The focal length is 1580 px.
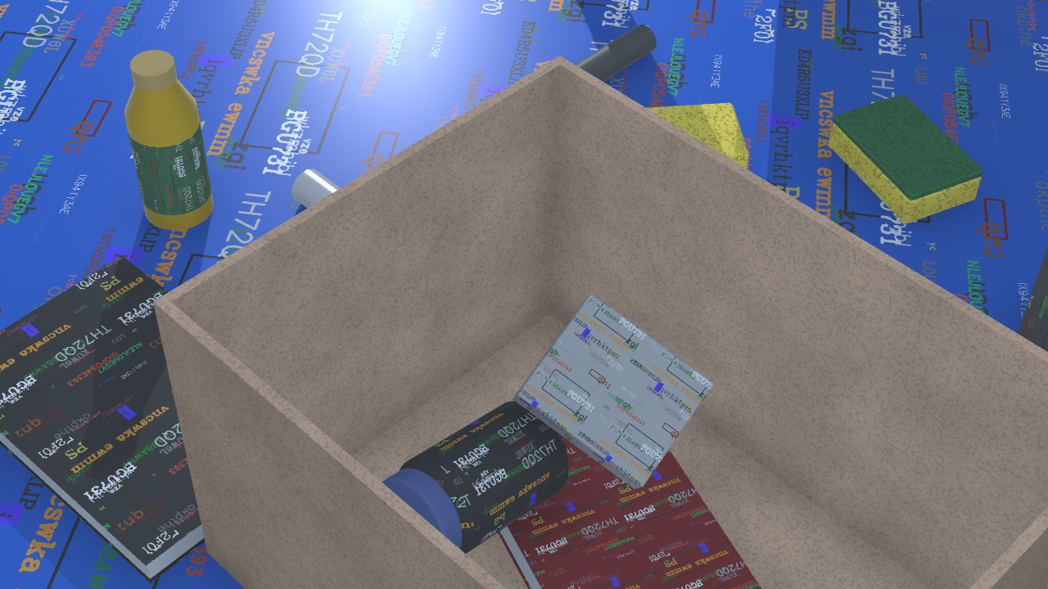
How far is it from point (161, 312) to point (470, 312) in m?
0.268

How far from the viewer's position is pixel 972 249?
1167 mm

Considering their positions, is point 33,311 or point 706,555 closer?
point 706,555

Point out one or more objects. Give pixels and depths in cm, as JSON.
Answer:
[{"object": "book", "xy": [102, 415], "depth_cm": 101.7}, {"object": "box", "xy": [613, 392], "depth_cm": 91.2}]

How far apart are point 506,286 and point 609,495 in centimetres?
16.4

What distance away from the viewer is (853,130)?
1.214 meters

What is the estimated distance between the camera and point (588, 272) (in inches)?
41.29

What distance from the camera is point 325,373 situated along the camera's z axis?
0.946m

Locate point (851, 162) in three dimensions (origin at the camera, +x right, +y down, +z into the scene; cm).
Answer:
(25.3, -10.2, 122.2)

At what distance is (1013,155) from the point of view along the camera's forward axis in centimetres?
124.3

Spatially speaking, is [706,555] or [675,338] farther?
[675,338]

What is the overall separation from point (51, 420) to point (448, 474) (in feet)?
0.960

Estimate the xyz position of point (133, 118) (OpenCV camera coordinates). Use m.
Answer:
(-0.272, -0.123, 1.103)

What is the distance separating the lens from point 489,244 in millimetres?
1004

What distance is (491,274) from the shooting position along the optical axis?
102.5cm

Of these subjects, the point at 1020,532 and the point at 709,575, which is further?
the point at 709,575

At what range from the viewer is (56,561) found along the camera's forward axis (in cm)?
96.1

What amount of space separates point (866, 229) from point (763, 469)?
0.828ft
